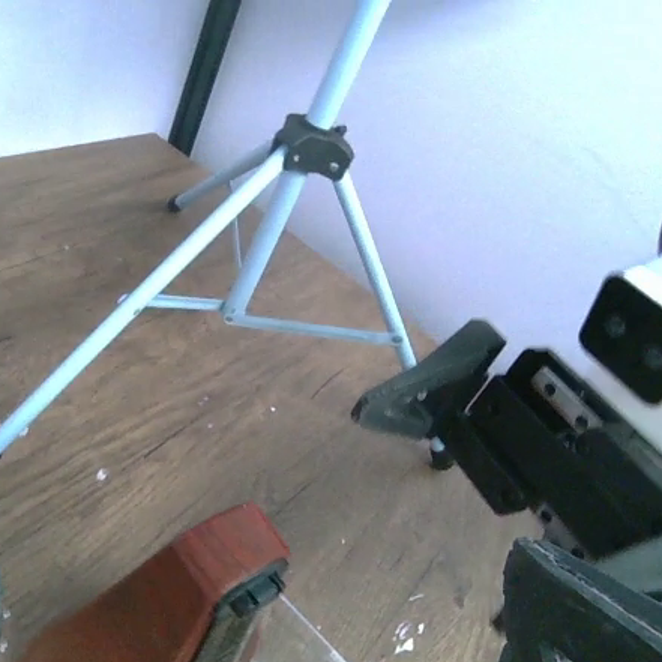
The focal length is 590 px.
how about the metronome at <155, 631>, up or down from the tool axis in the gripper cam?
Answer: down
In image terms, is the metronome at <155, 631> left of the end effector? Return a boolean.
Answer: true
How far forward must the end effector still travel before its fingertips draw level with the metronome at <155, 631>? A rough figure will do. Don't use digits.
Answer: three inches
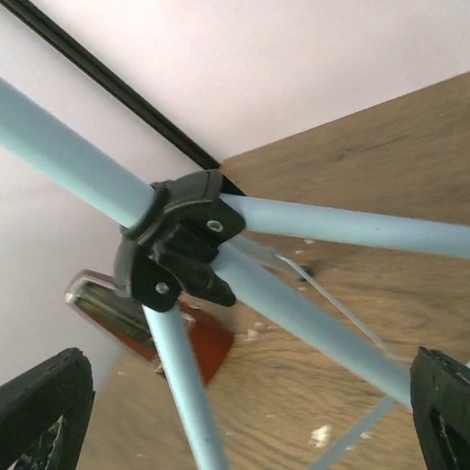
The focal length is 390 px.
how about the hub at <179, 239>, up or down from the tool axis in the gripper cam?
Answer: up
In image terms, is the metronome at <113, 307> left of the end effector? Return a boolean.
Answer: true
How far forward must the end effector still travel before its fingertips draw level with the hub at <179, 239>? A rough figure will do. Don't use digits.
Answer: two inches
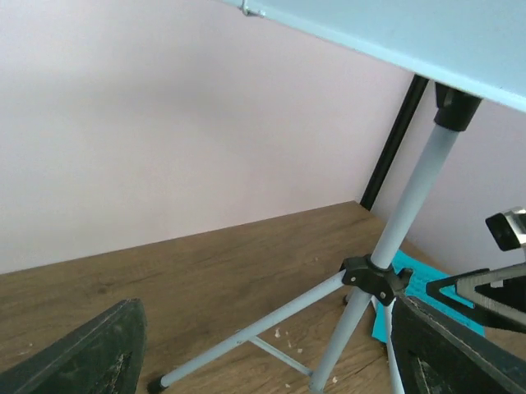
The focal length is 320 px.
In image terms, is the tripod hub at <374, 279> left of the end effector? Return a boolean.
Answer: false
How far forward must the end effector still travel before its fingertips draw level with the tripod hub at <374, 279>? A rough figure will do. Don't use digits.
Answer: seven inches
